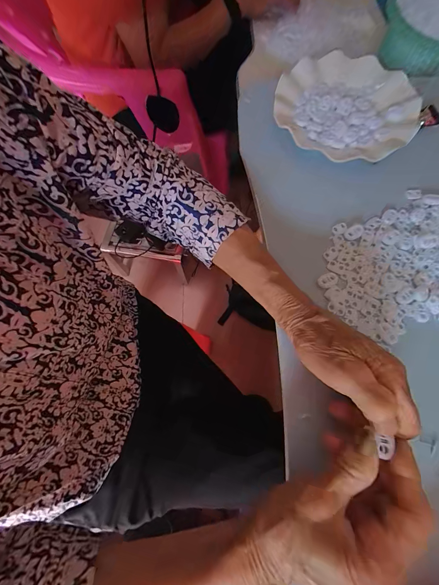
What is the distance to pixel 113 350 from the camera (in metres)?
0.324

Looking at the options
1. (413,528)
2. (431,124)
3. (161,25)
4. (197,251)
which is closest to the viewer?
(413,528)

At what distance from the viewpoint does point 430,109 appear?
0.330 metres

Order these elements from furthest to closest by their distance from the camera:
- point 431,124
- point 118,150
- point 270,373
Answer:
1. point 270,373
2. point 431,124
3. point 118,150

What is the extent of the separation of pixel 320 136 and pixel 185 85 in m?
0.470

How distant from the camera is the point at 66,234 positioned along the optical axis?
0.224 m

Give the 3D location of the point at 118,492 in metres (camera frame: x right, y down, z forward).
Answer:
(-0.126, 0.249, 0.313)

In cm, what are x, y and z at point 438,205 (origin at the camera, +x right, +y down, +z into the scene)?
(25.9, -10.3, 29.6)

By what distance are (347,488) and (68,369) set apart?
25.3 cm

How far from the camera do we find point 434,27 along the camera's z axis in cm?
42.8

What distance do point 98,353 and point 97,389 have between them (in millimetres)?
52

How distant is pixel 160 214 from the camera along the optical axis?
27.6 cm

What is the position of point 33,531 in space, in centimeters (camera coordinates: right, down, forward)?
(-16.5, 21.2, 22.2)

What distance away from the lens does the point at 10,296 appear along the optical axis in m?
0.184

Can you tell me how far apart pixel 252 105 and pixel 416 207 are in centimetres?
25.7

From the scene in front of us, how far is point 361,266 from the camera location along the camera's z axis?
27.8 centimetres

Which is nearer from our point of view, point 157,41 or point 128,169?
point 128,169

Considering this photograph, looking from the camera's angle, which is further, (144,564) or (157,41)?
(157,41)

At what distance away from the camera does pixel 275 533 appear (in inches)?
6.27

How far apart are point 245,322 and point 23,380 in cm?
83.5

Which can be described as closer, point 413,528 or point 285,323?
point 413,528

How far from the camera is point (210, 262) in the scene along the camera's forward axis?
0.932 ft

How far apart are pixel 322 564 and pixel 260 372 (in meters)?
0.812
